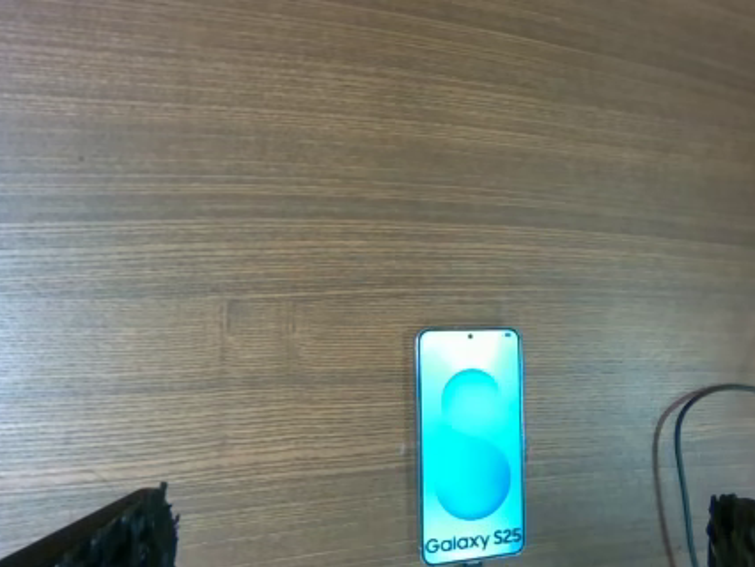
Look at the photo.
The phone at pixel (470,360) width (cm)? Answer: 6.9 centimetres
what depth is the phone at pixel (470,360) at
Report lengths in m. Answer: 0.366 metres
